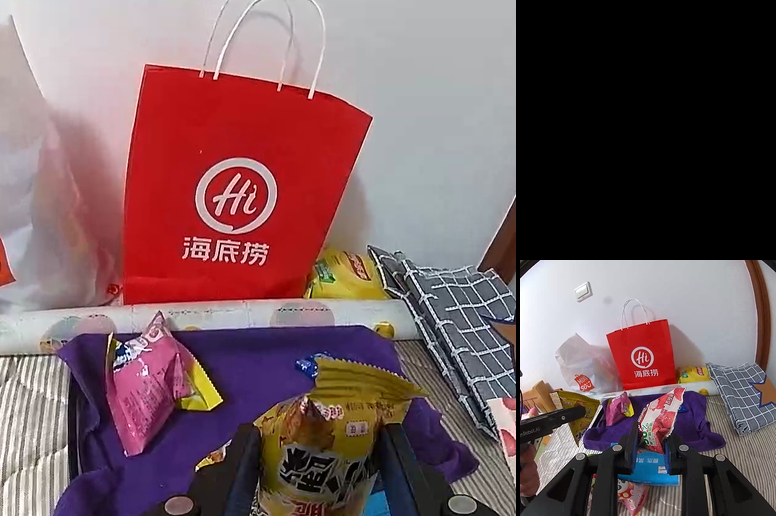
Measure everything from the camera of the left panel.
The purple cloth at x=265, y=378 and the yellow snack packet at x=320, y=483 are 296 mm apart.
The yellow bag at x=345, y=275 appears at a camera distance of 525 mm.
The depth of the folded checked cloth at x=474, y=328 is 494 mm.
